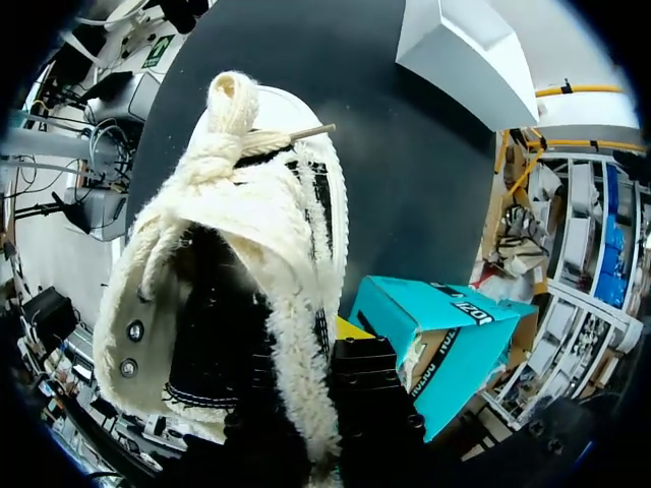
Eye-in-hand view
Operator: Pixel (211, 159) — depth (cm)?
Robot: about 6.9 centimetres
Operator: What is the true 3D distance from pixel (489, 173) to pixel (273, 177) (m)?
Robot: about 0.499 metres
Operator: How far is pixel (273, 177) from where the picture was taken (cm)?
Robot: about 7.6 centimetres
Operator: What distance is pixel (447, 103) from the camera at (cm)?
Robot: about 30.9 centimetres
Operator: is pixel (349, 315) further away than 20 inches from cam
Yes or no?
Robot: no
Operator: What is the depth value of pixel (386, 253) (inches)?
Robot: about 13.3 inches
